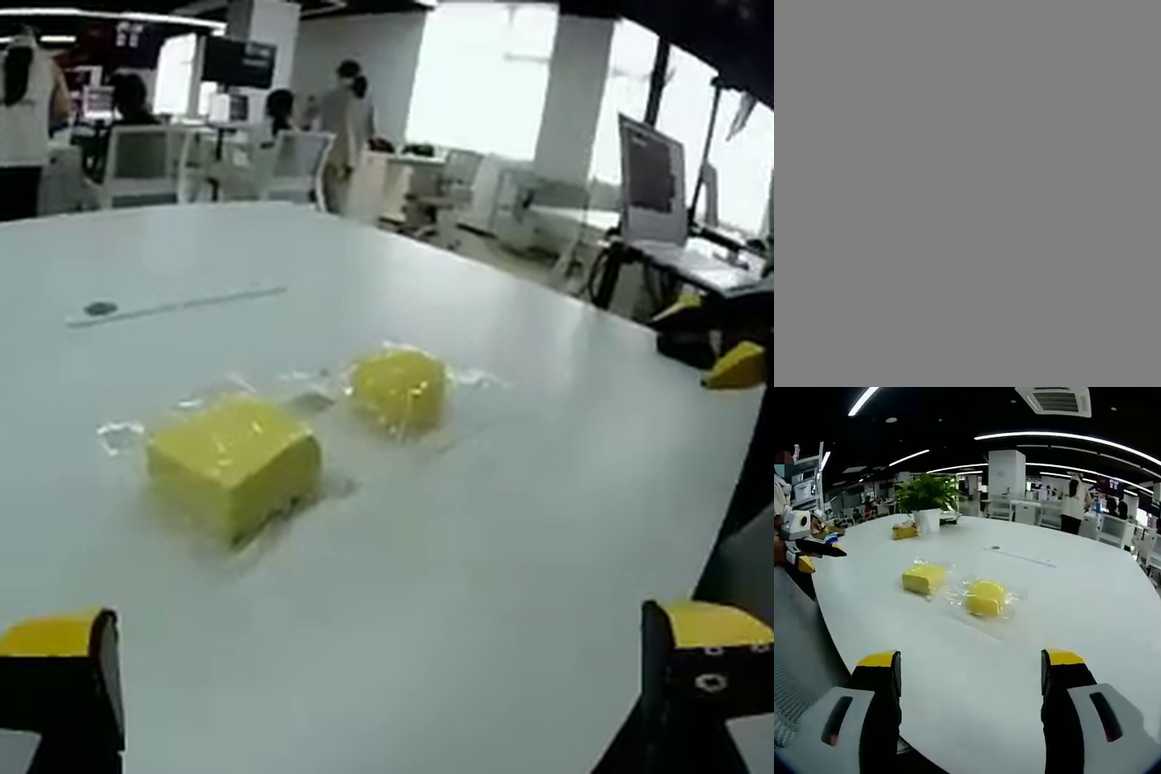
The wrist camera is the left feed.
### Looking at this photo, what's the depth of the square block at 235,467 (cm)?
28.5 cm

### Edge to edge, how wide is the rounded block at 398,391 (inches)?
3.1 in

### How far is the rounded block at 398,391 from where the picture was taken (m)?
0.414 m

